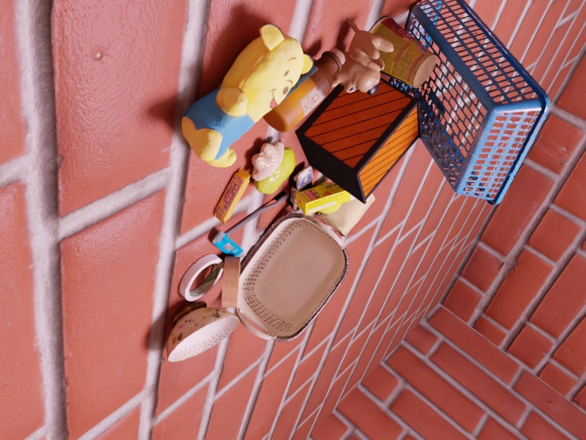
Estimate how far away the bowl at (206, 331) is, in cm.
118.8
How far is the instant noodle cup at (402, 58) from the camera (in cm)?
115.7
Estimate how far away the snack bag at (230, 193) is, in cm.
106.7
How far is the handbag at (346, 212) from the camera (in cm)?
146.8
